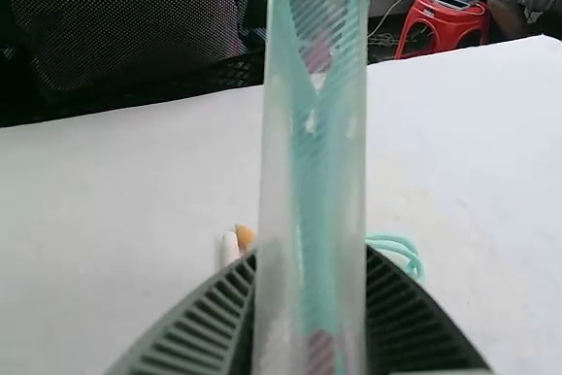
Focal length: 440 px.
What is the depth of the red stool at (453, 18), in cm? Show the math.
True span ≈ 33.9 cm
Endpoints: (402, 28), (487, 13)
Apparent span = √((487 − 402)² + (28 − 13)²) = 86 px
Depth = focal length × true span ÷ apparent span = 440 × 33.9 ÷ 86 = 173.4 cm
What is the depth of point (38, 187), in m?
0.379
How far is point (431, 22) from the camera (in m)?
1.683
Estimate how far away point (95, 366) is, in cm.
25.8
